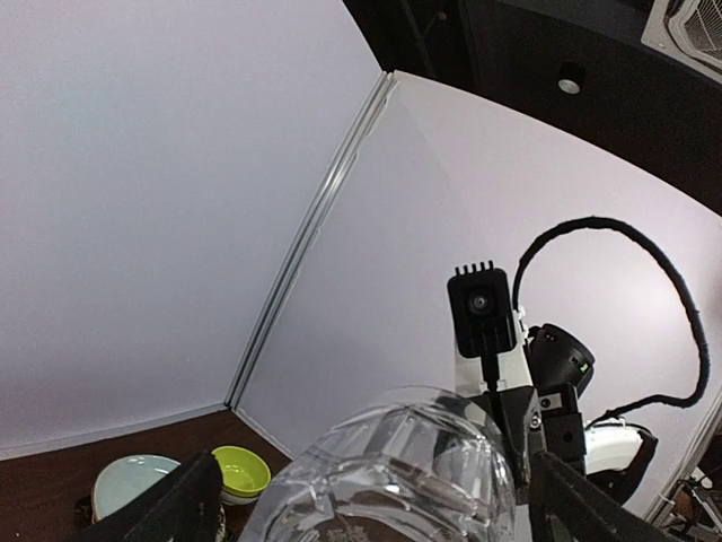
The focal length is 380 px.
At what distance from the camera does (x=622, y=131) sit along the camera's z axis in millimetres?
2172

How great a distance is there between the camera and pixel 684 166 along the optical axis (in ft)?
6.47

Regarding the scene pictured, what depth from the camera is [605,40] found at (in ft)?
5.32

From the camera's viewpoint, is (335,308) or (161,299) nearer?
(161,299)

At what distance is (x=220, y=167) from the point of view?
1.958 feet

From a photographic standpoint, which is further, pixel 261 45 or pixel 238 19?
pixel 261 45

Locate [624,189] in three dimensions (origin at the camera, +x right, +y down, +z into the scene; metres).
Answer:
(0.540, -0.200, 0.673)

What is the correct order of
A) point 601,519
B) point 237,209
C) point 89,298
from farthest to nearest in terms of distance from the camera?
1. point 237,209
2. point 89,298
3. point 601,519

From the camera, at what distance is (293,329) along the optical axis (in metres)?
0.90

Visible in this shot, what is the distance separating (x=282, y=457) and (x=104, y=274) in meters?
0.56

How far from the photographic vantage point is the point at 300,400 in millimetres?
879

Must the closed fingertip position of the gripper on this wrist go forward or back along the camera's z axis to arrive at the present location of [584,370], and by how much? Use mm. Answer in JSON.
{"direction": "forward", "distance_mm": 175}

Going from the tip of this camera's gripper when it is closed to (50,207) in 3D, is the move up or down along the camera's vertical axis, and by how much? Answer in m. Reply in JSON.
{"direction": "up", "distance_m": 0.149}

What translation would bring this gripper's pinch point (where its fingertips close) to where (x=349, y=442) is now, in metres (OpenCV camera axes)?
(-0.007, -0.010, 0.003)

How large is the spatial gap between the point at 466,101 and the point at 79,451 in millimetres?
1067

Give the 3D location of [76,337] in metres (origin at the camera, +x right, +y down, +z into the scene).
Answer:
(-0.455, 0.083, 0.461)

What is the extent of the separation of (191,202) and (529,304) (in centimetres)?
66.5

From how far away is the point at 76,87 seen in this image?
318 mm

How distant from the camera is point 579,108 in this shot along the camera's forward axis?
2.30 m

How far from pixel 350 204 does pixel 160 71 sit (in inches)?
21.31

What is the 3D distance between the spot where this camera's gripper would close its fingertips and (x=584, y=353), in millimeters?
241

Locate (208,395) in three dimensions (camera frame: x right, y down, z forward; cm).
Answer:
(-39.8, 27.4, 84.2)

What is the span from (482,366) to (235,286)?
0.66 meters

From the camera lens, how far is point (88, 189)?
0.40 metres

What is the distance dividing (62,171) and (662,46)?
2.35 meters

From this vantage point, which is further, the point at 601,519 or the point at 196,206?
the point at 196,206

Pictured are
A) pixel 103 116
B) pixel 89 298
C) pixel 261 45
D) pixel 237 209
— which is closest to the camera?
pixel 103 116
